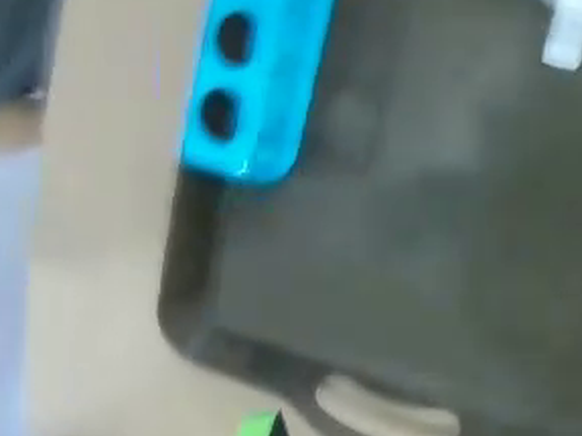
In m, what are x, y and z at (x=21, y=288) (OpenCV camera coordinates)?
(-0.665, 0.171, 1.725)

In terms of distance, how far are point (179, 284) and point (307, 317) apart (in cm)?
7.7

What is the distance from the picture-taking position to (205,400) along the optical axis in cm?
46.7

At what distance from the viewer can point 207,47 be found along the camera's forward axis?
355 millimetres

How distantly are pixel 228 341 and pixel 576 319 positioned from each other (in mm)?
203

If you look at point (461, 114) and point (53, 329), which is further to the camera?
point (53, 329)

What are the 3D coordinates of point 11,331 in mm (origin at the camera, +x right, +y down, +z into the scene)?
(-714, 281, 1763)

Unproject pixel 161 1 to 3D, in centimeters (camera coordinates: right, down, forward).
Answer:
(-8.1, -12.9, 43.0)

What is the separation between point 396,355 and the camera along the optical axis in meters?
0.41

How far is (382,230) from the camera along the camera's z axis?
39.7 cm

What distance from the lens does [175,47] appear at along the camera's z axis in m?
0.43

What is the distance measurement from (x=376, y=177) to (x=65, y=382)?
0.28 m

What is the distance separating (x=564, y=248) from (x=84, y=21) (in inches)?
12.76

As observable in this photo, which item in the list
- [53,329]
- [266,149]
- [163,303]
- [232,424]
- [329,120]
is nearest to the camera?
[266,149]

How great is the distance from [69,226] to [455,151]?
0.26 meters

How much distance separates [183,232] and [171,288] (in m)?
0.04

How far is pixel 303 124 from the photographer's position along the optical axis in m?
0.40

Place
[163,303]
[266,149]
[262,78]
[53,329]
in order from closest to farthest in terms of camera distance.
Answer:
[262,78] < [266,149] < [163,303] < [53,329]

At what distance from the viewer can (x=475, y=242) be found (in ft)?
1.24

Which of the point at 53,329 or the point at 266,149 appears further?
the point at 53,329

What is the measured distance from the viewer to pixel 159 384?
1.570ft

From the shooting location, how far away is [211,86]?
0.36 meters

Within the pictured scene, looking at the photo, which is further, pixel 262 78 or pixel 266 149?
pixel 266 149
